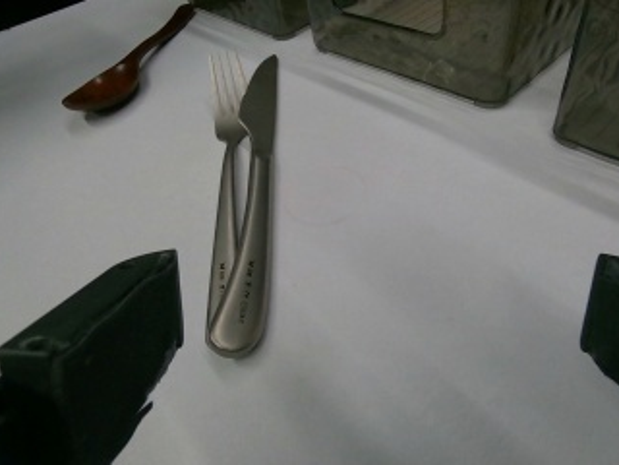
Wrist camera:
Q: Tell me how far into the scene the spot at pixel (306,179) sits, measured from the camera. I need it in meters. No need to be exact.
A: 0.21 m, roughly.
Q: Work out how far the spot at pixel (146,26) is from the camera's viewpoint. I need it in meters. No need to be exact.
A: Roughly 0.39 m.
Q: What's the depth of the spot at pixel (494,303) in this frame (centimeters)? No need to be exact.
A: I'd estimate 14 cm.
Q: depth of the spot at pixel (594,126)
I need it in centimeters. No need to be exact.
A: Around 17 cm.
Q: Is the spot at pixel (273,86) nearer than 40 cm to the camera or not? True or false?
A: True
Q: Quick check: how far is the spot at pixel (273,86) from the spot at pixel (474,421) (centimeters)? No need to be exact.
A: My estimate is 22 cm.
